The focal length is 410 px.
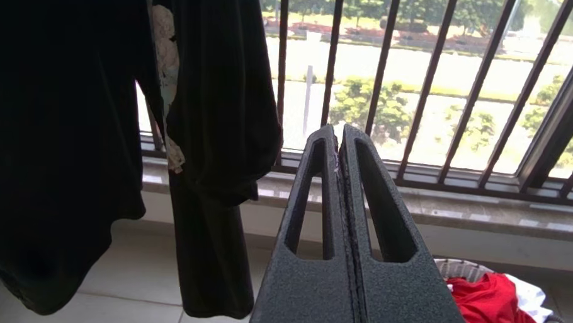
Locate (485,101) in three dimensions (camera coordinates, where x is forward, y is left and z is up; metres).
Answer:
(1.061, -0.526, 0.160)

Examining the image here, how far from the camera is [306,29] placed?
0.98 m

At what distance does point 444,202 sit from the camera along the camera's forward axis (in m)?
1.22

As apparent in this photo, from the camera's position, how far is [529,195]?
119.7cm

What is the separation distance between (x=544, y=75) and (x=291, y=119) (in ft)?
2.19

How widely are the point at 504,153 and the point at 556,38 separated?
0.38m

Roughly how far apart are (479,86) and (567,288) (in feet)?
2.65

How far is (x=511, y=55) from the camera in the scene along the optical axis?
0.96 m

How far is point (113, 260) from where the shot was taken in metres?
1.32

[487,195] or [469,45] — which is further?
[487,195]

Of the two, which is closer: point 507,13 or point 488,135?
point 507,13

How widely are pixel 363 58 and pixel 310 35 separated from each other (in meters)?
0.14

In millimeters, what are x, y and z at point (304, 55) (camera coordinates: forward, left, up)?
(1027, -45, 266)

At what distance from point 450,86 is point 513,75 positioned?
0.15m

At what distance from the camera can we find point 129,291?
1.26m

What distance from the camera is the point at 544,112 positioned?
107.6cm

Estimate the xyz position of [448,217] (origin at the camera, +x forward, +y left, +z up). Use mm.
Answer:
(1187, -474, -166)

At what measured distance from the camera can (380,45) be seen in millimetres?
982

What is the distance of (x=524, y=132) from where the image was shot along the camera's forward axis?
3.706ft

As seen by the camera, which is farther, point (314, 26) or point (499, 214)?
point (499, 214)

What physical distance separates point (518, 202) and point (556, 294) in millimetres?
365
